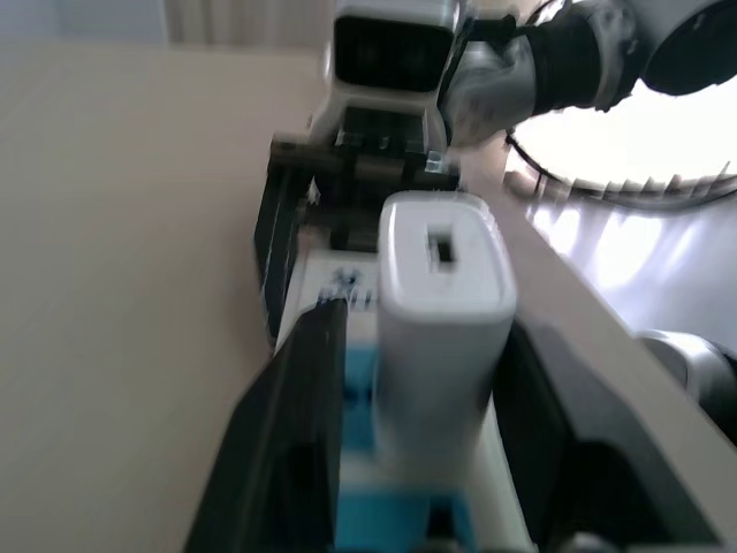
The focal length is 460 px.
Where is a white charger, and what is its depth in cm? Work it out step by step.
Position in the image: (445, 300)
Edges: (378, 338), (506, 343)
Apparent size = sqrt((506 - 378)**2 + (343 - 338)**2) = 128 px
True size ~ 2.3 cm
Distance = focal length * true size / apparent size = 460 * 2.3 / 128 = 8.3 cm
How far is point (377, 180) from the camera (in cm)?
18.7
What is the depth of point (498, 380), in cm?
9.1
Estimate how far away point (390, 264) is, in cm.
8.7
